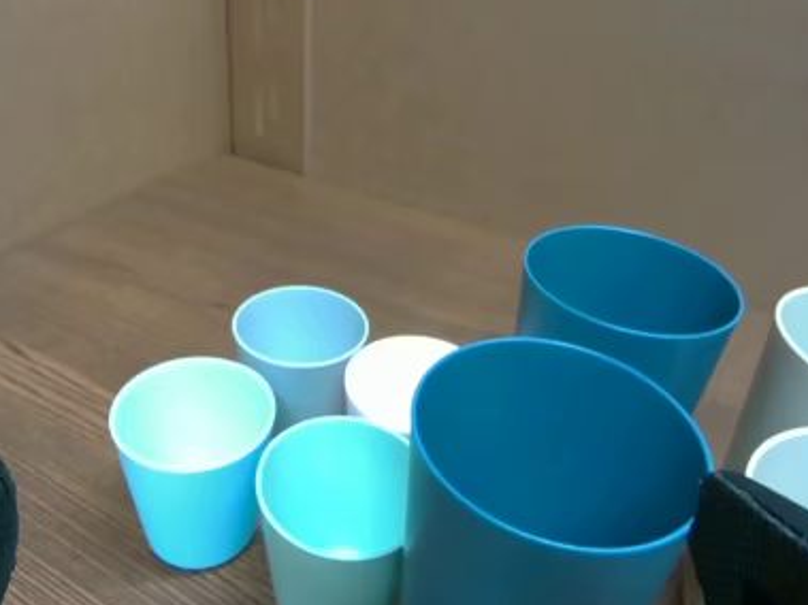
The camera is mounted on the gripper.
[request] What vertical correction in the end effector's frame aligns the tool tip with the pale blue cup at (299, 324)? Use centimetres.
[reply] Down 15.8 cm
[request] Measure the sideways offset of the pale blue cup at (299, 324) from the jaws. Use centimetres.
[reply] Left 3.8 cm
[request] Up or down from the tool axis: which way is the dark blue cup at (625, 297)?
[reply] Down
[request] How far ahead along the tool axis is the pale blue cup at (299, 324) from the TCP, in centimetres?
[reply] 29.4 cm
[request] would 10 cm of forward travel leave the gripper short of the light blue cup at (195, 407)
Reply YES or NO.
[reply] YES
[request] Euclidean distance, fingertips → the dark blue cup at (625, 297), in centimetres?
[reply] 27.8 cm
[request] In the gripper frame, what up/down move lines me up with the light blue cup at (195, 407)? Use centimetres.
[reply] Down 16.2 cm
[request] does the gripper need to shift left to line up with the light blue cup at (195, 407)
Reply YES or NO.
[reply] YES
